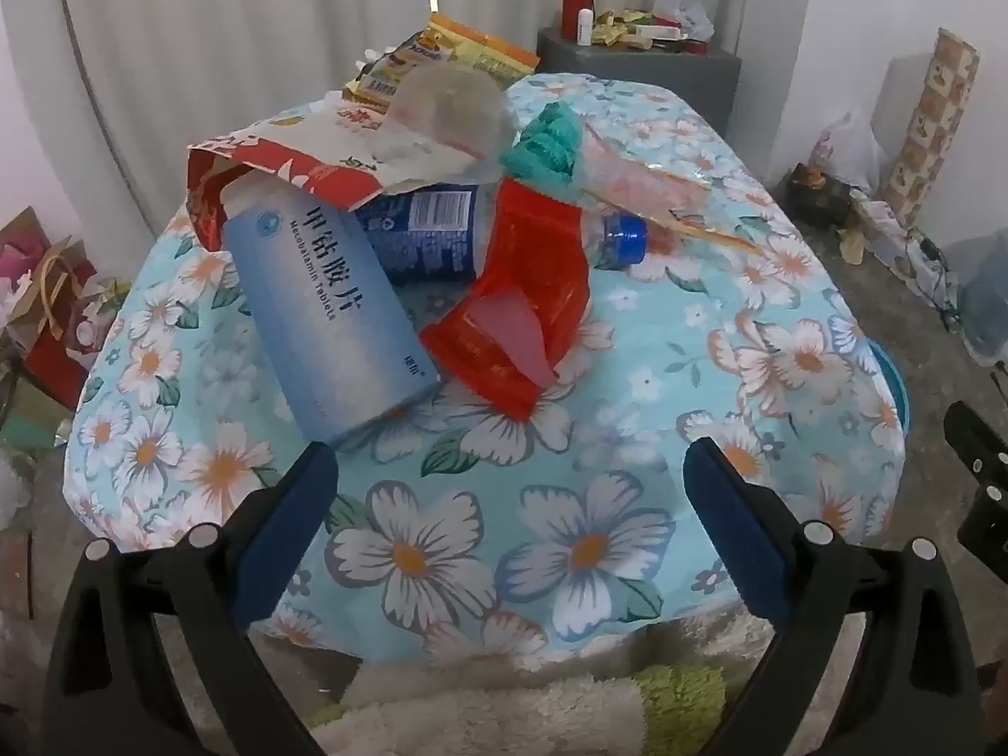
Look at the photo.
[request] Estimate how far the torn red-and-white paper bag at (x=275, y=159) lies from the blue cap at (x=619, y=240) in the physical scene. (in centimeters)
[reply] My estimate is 20.7 cm.
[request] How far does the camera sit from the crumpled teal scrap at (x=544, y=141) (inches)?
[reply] 13.4 in.
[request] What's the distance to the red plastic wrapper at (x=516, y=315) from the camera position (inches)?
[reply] Roughly 8.7 in.
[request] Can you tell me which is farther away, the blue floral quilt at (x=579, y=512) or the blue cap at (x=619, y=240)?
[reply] The blue cap is farther.
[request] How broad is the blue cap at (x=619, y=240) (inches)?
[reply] Around 1.1 in across.
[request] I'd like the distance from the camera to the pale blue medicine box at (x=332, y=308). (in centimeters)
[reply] About 20.1 cm from the camera.
